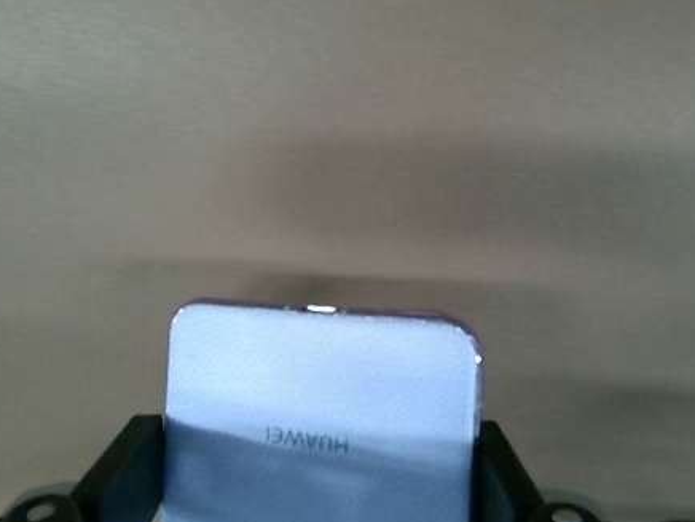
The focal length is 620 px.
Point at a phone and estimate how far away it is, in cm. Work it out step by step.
Pixel: (324, 422)
Edge pixels: (166, 447), (471, 461)
Apparent size = sqrt((471 - 166)**2 + (461 - 447)**2) = 305 px
Actual size ~ 6.9 cm
Distance = focal length * actual size / apparent size = 620 * 6.9 / 305 = 14.0 cm
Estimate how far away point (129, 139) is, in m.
0.195
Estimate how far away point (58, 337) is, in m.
0.206
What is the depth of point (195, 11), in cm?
18.9
